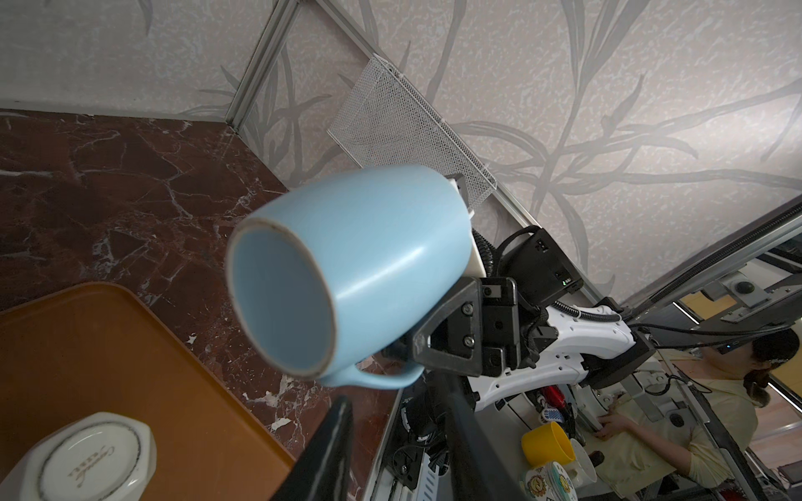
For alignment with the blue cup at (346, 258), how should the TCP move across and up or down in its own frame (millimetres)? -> 16 mm left, then 45 mm up
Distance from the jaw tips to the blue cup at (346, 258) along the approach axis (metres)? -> roughly 0.019 m
